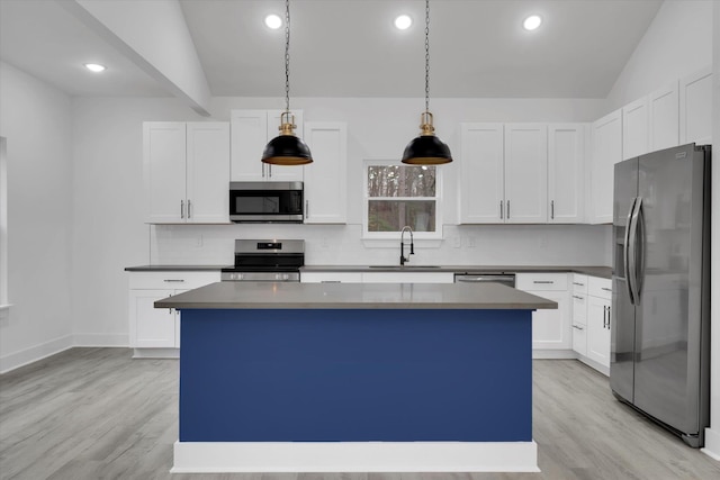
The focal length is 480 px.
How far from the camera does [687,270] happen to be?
2812mm

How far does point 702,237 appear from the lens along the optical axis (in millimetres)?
2793

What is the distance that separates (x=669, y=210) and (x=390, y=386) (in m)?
2.02

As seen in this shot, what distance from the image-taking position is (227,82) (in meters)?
5.19

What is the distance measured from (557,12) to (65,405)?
5250mm

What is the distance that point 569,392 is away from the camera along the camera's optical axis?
3.79 m

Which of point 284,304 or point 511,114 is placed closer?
point 284,304

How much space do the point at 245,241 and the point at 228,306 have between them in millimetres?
3112

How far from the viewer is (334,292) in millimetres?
2680

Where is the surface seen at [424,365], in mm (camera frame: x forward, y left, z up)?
(2574, -344, -669)

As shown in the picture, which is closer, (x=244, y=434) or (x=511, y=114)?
(x=244, y=434)

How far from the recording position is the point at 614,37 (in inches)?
186

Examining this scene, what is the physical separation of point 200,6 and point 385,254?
9.93 feet

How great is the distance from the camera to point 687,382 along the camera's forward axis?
2.79 m

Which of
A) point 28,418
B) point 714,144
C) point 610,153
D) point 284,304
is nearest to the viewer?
point 284,304

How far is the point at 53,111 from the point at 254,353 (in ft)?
13.7

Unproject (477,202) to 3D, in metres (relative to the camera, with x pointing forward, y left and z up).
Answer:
(4.98, -1.21, 0.38)

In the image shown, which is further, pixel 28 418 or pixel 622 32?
pixel 622 32

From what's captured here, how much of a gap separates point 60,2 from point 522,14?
148 inches

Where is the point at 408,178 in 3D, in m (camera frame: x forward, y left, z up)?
(5.43, -0.55, 0.69)

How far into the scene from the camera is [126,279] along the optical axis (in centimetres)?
545

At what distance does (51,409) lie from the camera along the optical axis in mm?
3412

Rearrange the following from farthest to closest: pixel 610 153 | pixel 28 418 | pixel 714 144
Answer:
pixel 610 153
pixel 28 418
pixel 714 144
